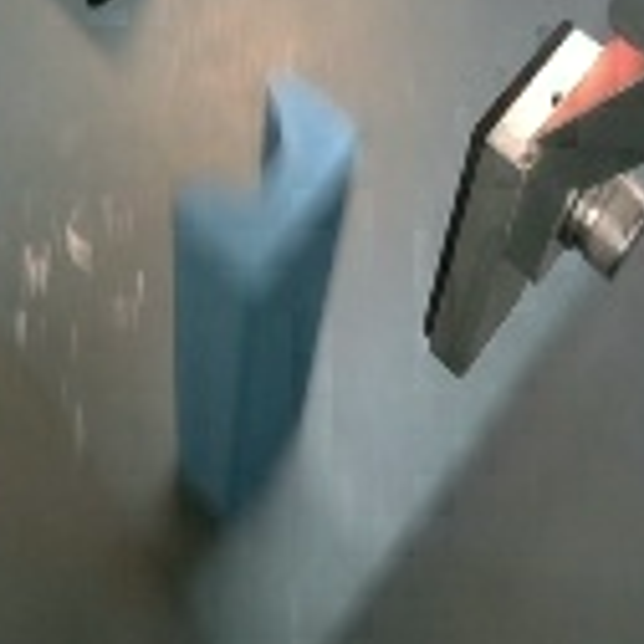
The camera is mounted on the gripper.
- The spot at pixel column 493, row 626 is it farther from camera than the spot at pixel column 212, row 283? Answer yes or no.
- yes
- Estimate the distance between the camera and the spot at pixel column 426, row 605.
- 21.7 centimeters
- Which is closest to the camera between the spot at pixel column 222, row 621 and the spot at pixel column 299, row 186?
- the spot at pixel column 299, row 186
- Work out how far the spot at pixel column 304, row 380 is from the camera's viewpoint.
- 23.3 centimeters
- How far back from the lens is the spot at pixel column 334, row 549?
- 24.3 centimeters
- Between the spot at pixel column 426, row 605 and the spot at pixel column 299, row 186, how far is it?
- 9.7 centimeters
